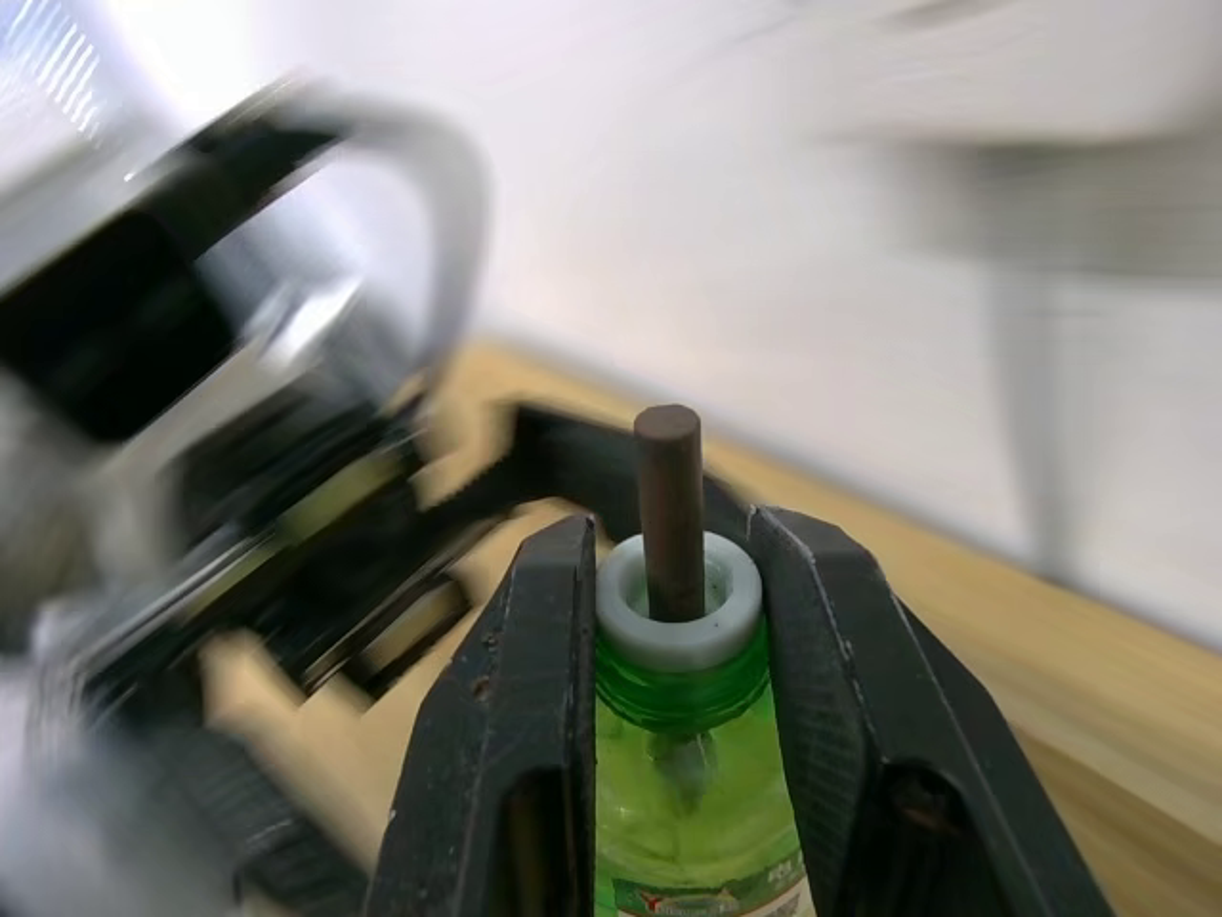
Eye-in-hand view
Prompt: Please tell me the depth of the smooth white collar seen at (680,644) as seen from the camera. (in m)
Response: ~0.083 metres

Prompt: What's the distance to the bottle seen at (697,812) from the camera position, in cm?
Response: ~9.2 centimetres

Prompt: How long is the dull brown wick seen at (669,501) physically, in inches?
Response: ~1.0 inches

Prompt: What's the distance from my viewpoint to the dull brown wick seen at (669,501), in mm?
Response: ~80 millimetres

